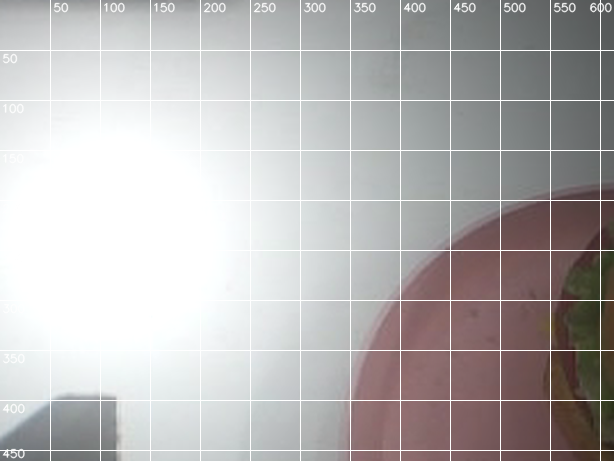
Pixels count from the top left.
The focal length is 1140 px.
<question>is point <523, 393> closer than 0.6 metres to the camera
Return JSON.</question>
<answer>{"estimate": true}</answer>
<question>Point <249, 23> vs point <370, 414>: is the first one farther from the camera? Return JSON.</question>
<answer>{"estimate": true}</answer>
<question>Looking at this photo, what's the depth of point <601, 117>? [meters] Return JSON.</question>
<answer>{"estimate_m": 0.478}</answer>
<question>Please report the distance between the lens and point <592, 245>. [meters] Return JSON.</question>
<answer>{"estimate_m": 0.364}</answer>
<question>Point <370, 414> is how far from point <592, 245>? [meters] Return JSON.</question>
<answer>{"estimate_m": 0.094}</answer>
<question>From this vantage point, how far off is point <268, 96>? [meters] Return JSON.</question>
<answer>{"estimate_m": 0.504}</answer>
